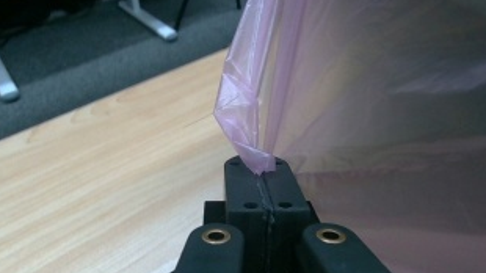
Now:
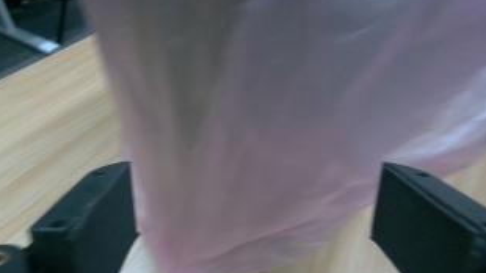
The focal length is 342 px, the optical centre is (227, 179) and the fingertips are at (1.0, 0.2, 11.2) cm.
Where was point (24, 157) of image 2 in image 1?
[135, 194]
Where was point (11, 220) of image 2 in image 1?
out of view
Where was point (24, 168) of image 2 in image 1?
[134, 208]
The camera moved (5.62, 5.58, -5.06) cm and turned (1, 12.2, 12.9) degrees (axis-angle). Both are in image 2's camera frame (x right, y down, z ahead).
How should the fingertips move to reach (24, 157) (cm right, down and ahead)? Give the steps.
Same point in image 1: (135, 194)
Lens distortion: small
Corrected for the turn = (135, 194) rotated by (-1, -12.2, -12.9) degrees = (58, 232)
Parallax in y = 232 - 157 = 75 px
Pixels from centre = 232 - 179 = 53 px
Depth = (focal length · move down - pixels from centre · move ahead) / parallax = (342 · 5.58 - 53 · (-5.06)) / 75 = (1908.36 - (-268.18)) / 75 = 2176.54 / 75 = 29.0 cm
Right of the camera ≈ -17.4 cm
Down from the camera ≈ -1.8 cm
Offset = (right, down, depth) - fingertips = (-17.4, -1.8, 29.0) - (1.0, 0.2, 11.2) = (-18.4, -2.0, 17.8) cm
If I closed now, would that point be between the fingertips? no
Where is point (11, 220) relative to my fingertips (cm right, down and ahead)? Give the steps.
Same point in image 1: out of view, so can't triangulate
Depth ≈ 25.0 cm
Right of the camera ≈ -15.9 cm
Down from the camera ≈ 3.1 cm
Offset = (right, down, depth) - fingertips = (-15.9, 3.1, 25.0) - (1.0, 0.2, 11.2) = (-16.9, 2.9, 13.8) cm
If I closed now, would that point be between the fingertips? no
